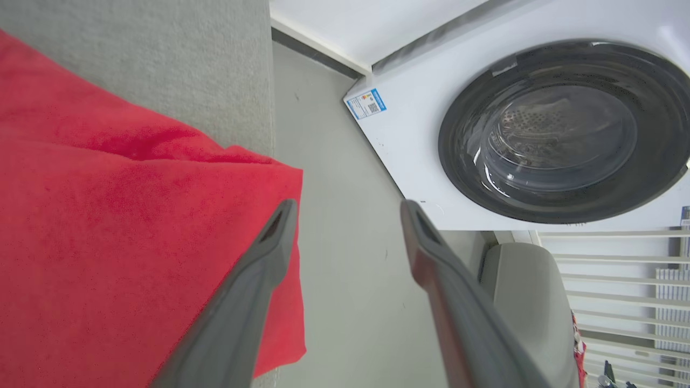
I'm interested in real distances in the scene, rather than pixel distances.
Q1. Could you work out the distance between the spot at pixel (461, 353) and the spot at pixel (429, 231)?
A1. 3.8 cm

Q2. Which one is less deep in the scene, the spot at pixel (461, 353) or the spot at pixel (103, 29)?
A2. The spot at pixel (461, 353)

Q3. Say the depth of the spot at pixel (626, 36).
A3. 33.3 cm

